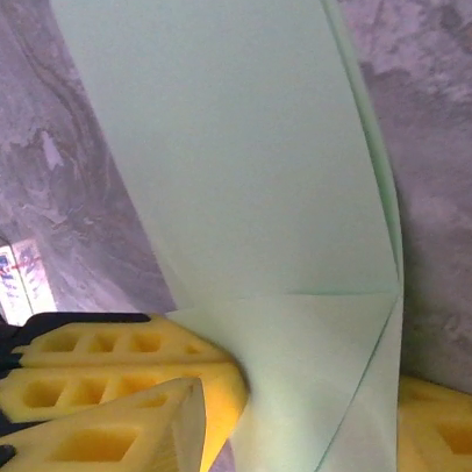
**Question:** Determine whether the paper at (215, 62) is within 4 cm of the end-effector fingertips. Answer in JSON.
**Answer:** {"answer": false}

